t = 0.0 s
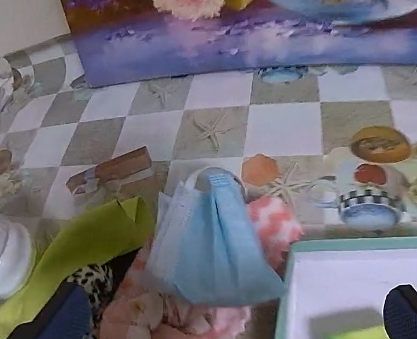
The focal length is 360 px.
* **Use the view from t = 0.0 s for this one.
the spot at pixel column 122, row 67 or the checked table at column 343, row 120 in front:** the checked table at column 343, row 120
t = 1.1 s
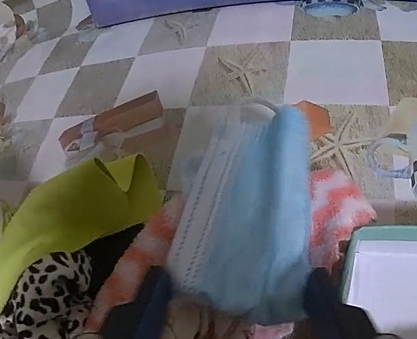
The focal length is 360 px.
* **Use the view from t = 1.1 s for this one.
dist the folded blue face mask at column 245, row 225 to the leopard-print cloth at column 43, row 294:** 8 cm
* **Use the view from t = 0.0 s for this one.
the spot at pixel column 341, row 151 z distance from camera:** 28 cm
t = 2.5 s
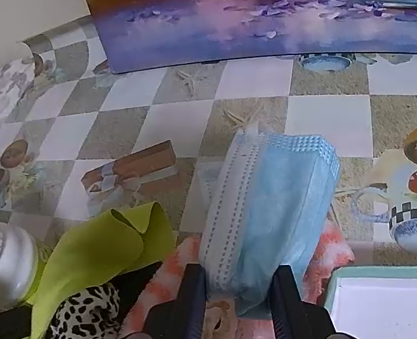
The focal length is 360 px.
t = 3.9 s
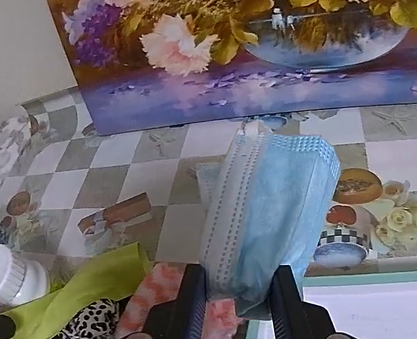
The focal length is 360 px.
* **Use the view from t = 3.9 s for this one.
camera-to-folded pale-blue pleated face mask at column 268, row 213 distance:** 12 cm
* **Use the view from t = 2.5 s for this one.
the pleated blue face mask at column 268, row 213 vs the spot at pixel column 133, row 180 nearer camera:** the pleated blue face mask at column 268, row 213
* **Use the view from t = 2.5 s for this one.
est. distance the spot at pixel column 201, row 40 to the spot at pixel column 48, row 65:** 27 cm
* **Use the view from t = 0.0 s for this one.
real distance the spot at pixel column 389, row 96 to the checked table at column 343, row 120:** 6 cm
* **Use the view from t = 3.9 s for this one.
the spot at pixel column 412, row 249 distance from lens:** 25 cm
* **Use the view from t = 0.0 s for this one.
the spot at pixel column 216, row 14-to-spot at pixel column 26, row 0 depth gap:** 12 cm
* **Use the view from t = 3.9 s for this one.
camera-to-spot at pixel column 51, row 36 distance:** 50 cm
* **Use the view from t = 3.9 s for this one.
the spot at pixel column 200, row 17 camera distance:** 35 cm
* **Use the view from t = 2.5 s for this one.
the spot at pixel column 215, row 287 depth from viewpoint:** 11 cm
